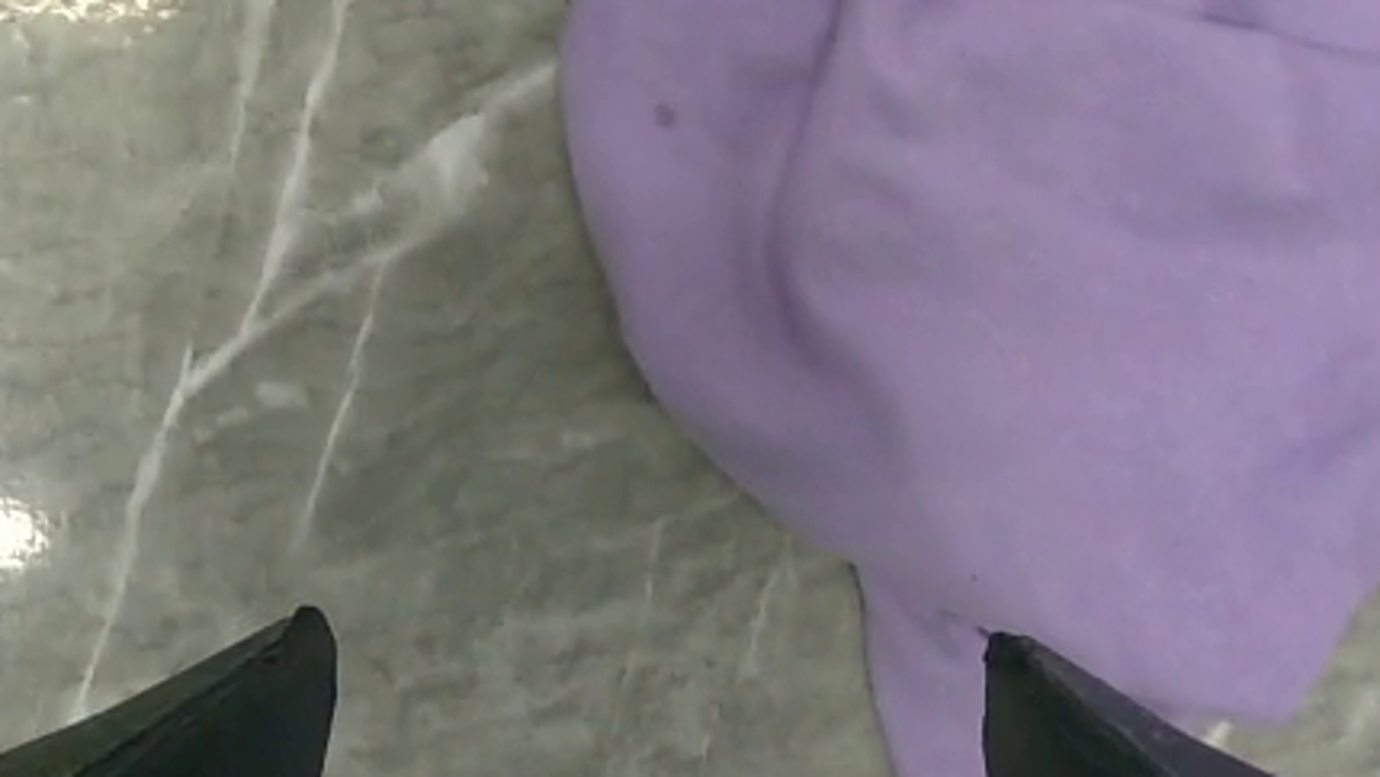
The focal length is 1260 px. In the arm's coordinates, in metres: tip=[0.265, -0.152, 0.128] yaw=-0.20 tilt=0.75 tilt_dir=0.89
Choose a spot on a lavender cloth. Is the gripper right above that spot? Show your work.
Lavender cloth: pixel (1153, 162)
Where the gripper would land: (453, 466)
Offset right in the picture: about 0.145 m
Offset up in the picture: about 0.062 m
Picture right, in the arm's axes = (cos(yaw), sin(yaw)) = (cos(-0.20), sin(-0.20)) = (0.980, -0.199)
Picture up, in the arm's axes = (-sin(yaw), cos(yaw)) = (0.199, 0.980)
Move = offset right * picture right + offset up * picture up = 0.145 * (0.980, -0.199) + 0.062 * (0.199, 0.980) = (0.154, 0.032) m
Target = tip + move = (0.265, -0.152) + (0.154, 0.032) = (0.419, -0.120) m
Distance to move = sqrt(0.154^2 + 0.032^2) = 0.157 m
Lined up (within 0.02 m)? 0.157 >= 0.02, so no
